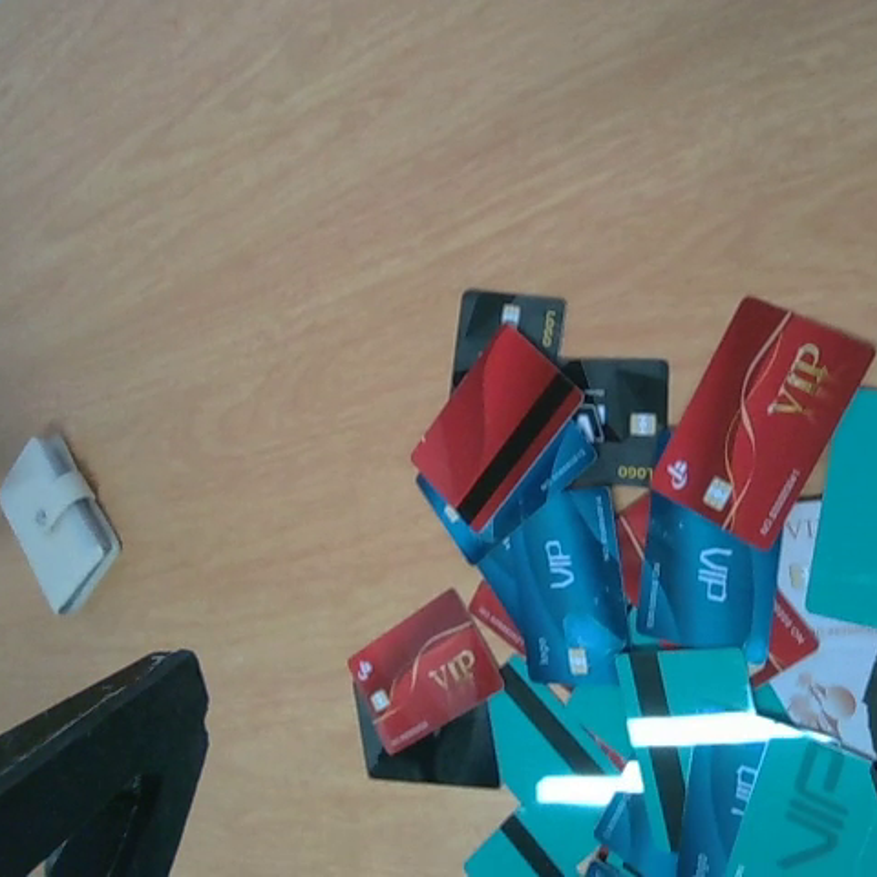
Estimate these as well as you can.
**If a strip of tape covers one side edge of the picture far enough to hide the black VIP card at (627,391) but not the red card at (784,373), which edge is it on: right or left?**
Left

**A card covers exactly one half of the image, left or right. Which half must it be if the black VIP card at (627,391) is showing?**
Left

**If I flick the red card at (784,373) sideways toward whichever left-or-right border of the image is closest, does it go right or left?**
Right

